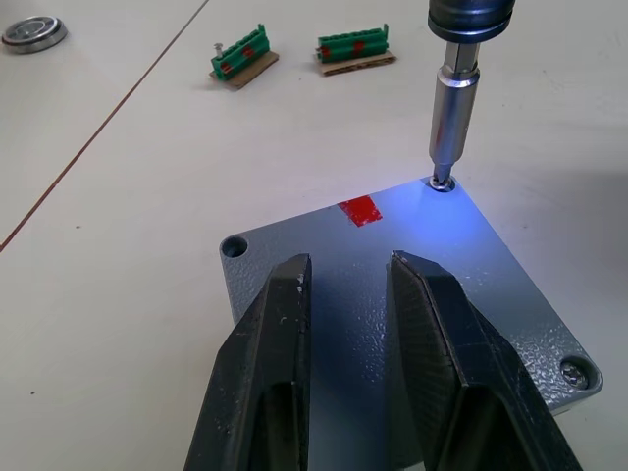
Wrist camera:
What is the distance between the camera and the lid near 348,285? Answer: 10.5 cm.
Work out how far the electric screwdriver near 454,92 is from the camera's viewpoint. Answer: 9.8 cm.
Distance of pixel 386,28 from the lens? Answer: 25.2 cm.
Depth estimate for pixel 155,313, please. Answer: 16.7 cm.
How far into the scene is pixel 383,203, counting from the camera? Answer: 12.1 cm.
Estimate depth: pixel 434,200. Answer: 12.0 cm.
